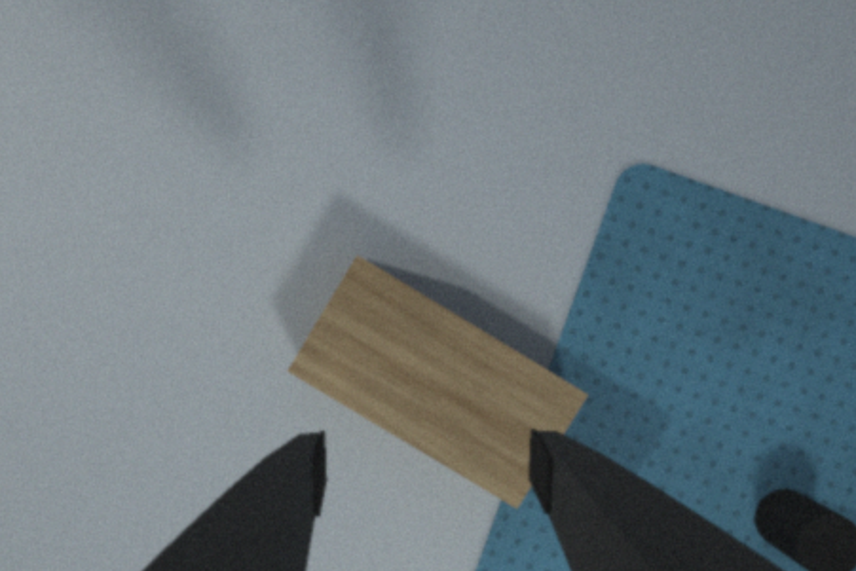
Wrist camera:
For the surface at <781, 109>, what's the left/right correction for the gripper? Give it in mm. Roughly 165 mm right.
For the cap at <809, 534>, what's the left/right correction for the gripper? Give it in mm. Roughly 160 mm right.
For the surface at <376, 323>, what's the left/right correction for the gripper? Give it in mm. Roughly 14 mm left.
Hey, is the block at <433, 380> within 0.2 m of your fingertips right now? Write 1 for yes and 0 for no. 1
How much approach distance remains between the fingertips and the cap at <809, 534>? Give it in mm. That'd be 74 mm.
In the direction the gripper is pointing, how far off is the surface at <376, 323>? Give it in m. Still 0.086 m.
